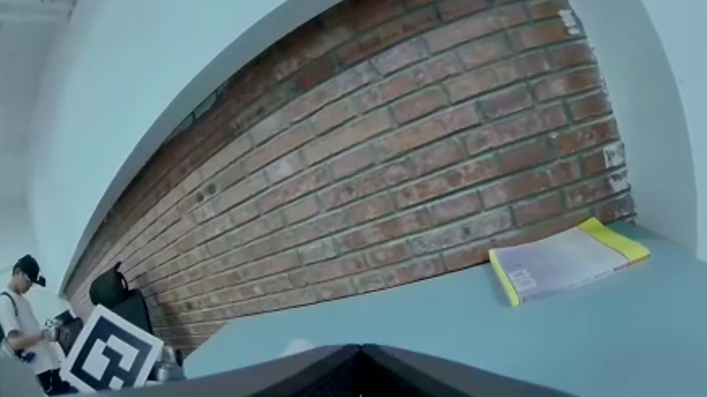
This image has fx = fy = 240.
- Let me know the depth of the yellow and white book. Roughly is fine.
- Estimated at 35 cm.
